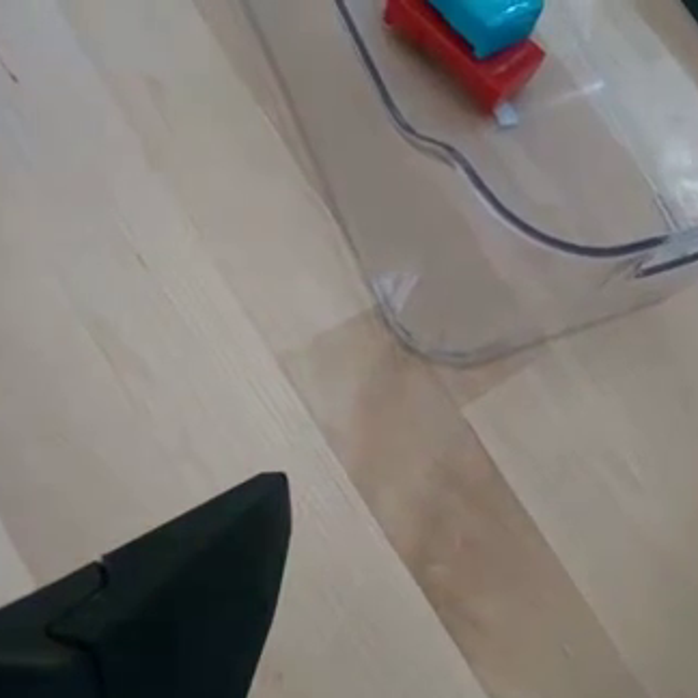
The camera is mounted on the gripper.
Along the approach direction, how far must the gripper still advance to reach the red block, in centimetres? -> About 21.6 cm.
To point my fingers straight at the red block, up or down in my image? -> Up.
